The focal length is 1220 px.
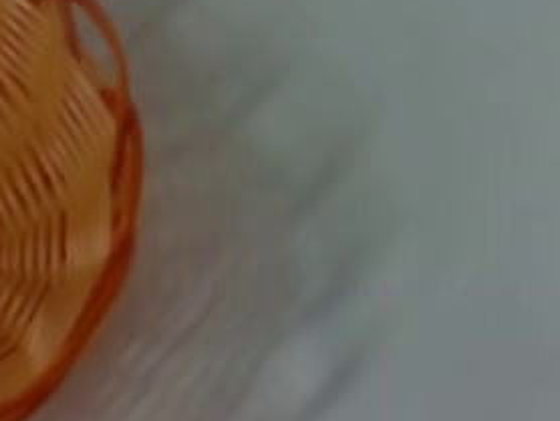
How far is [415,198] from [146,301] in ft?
0.202

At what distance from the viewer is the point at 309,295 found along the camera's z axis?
256 mm

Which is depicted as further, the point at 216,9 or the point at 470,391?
the point at 216,9

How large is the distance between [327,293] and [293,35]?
6.2cm

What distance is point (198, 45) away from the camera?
283 millimetres

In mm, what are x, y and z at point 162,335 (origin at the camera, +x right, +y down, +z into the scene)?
(-25, 26, 259)

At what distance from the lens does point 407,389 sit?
9.66 inches

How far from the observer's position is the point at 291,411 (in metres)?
0.248

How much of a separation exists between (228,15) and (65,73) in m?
0.050

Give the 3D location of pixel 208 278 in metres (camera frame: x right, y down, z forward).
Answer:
(-0.015, 0.015, 0.261)

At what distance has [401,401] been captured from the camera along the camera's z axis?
0.245 m

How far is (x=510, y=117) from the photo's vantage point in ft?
0.861

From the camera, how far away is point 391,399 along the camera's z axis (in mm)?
245

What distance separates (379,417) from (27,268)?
79 mm

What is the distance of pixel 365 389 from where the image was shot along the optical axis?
0.810ft

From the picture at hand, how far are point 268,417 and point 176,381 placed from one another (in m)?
0.021

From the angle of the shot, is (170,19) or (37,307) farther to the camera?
(170,19)

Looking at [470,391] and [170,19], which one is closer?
[470,391]

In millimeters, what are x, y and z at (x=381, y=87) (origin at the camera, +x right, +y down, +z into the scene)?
(23, -27, 270)

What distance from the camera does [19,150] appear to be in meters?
0.265
